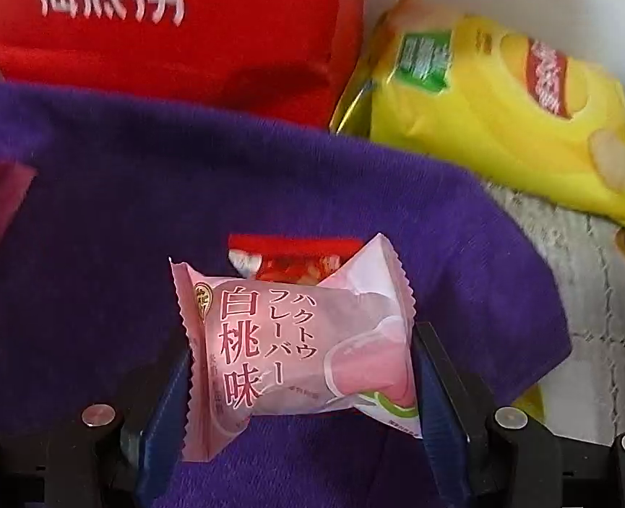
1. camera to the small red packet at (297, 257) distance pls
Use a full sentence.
The camera is separated from the small red packet at (297, 257) by 0.173 m.
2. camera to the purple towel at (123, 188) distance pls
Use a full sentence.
The camera is separated from the purple towel at (123, 188) by 0.204 m.
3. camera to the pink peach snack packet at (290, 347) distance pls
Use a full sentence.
The camera is separated from the pink peach snack packet at (290, 347) by 0.098 m.
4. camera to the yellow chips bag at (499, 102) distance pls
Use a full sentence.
The camera is separated from the yellow chips bag at (499, 102) by 0.196 m.
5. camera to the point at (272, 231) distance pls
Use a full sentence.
The camera is separated from the point at (272, 231) by 0.194 m.
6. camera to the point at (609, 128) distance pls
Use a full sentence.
The camera is separated from the point at (609, 128) by 0.202 m.
